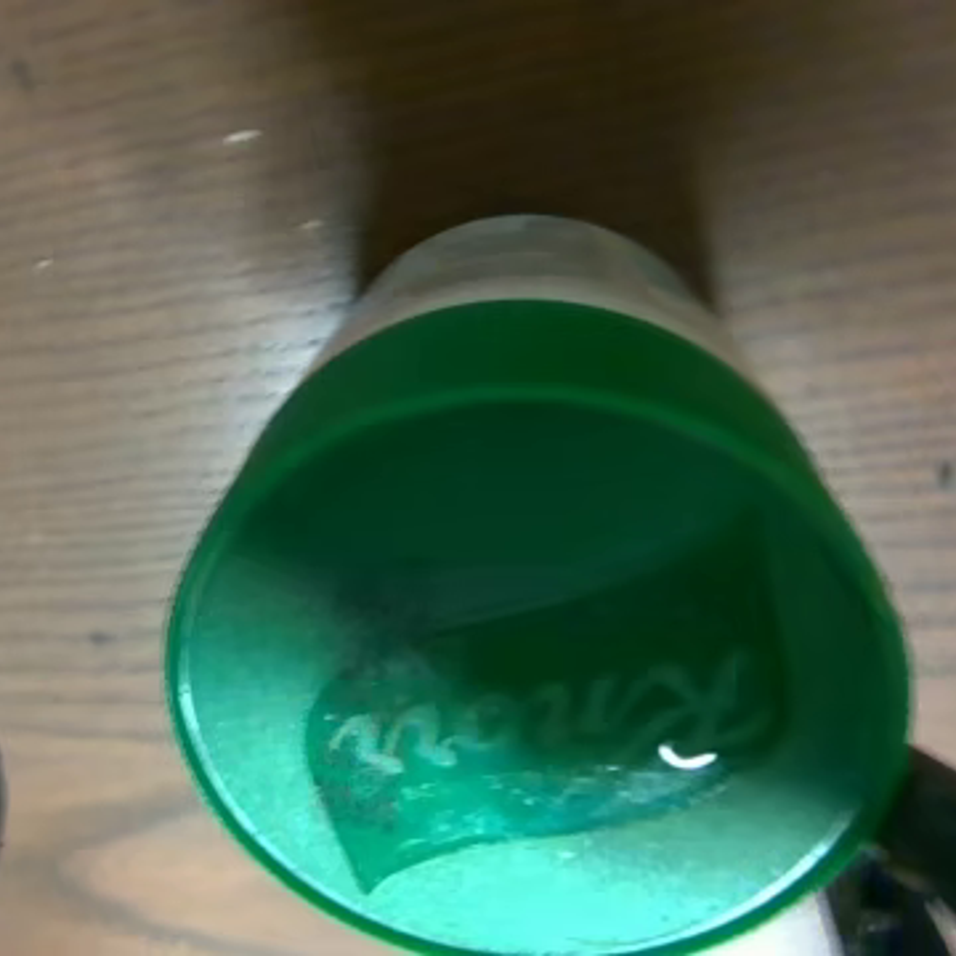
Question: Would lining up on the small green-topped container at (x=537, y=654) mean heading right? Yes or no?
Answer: yes

